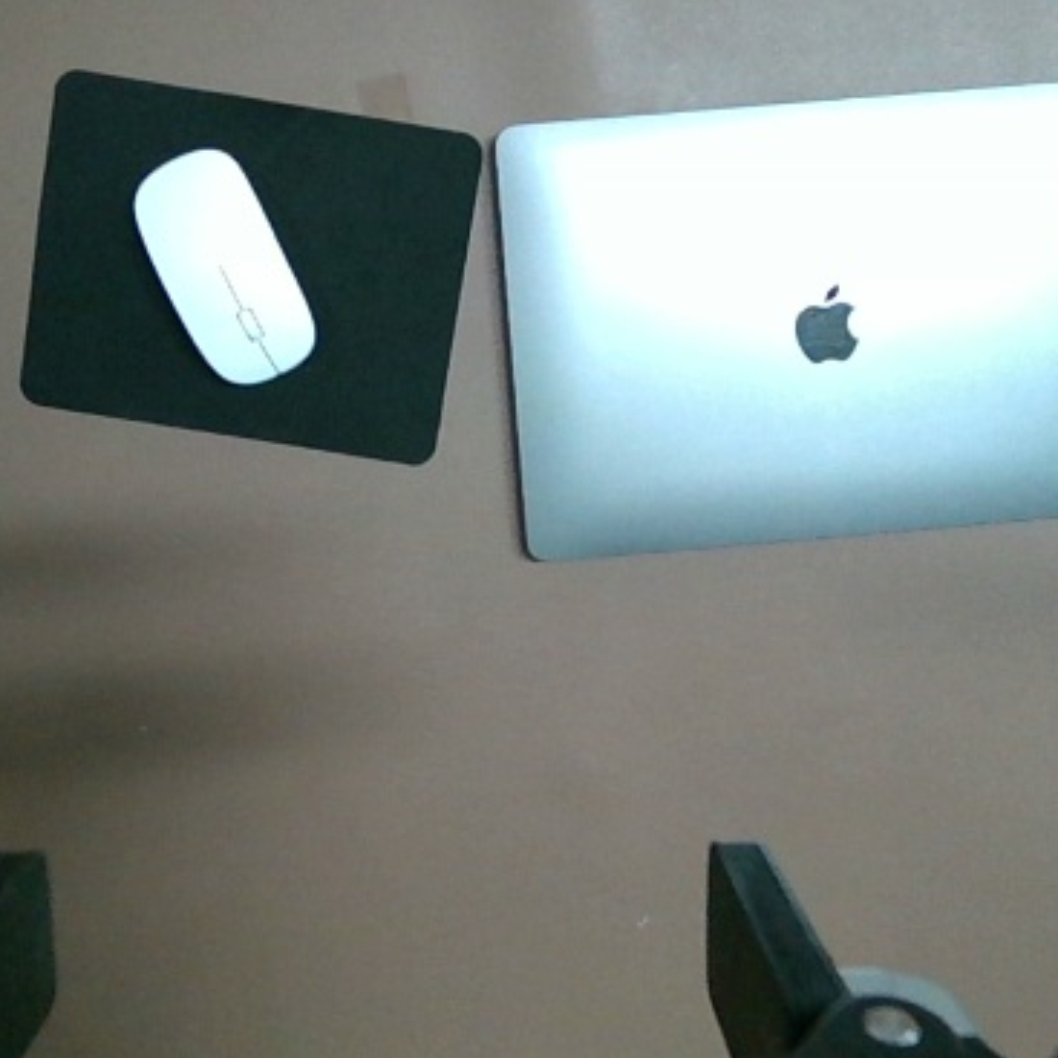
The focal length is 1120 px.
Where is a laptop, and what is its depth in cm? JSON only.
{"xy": [814, 321], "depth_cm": 54.1}
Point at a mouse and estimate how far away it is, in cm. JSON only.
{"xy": [206, 234], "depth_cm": 51.7}
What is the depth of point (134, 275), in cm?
54.0
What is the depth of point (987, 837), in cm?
58.0
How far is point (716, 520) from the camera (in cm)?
55.3
